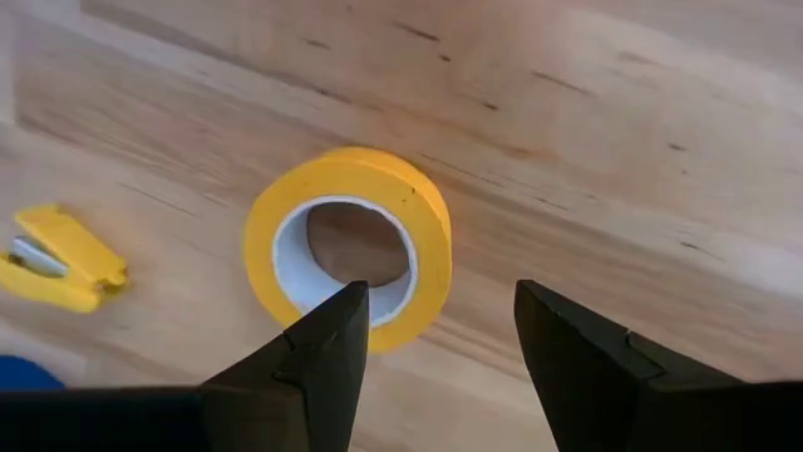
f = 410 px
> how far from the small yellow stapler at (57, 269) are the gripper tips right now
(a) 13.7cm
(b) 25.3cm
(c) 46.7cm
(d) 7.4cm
a
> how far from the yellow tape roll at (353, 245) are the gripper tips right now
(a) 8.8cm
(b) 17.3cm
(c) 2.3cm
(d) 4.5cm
d
